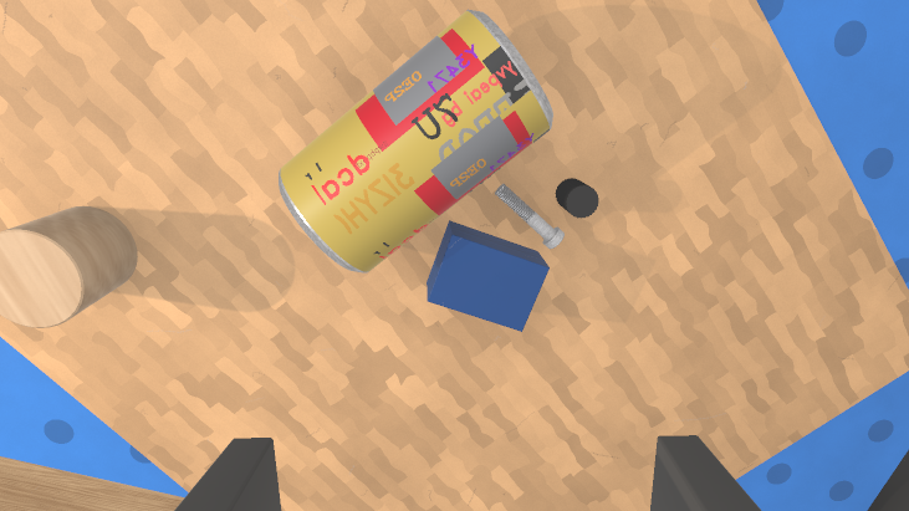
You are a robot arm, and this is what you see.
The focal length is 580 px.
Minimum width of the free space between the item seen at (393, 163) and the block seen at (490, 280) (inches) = 0.5
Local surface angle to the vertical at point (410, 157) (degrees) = 89
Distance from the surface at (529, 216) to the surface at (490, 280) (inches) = 1.7
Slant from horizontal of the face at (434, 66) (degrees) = 45
